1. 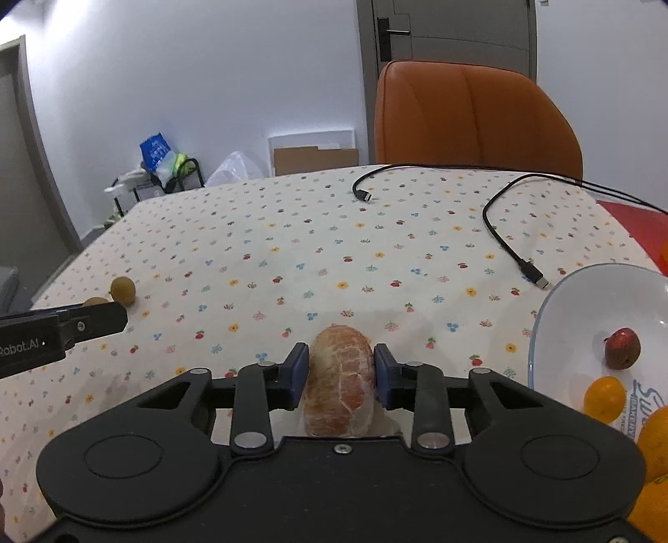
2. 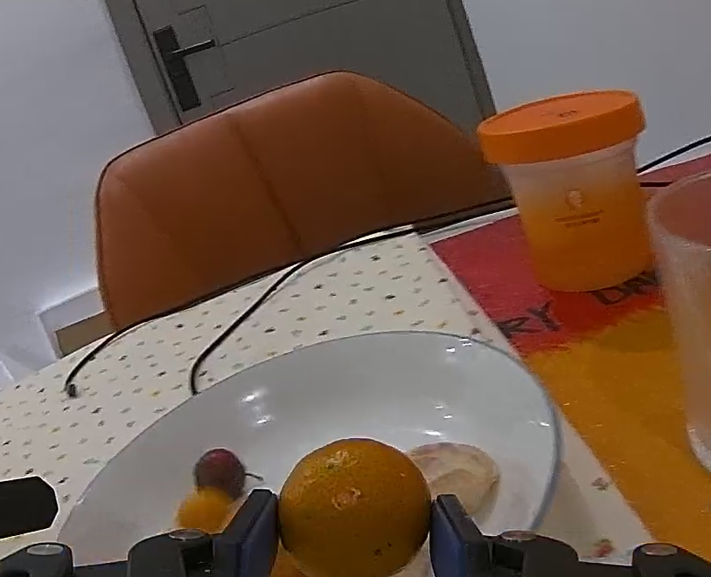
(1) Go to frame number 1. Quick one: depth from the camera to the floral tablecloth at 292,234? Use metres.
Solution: ~0.282 m
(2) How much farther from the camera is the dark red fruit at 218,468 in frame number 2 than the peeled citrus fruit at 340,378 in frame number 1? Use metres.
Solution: 0.163 m
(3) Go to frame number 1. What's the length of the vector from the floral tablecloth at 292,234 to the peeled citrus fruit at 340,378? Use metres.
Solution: ~0.192 m
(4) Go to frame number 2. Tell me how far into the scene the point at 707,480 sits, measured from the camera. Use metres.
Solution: ~0.209 m
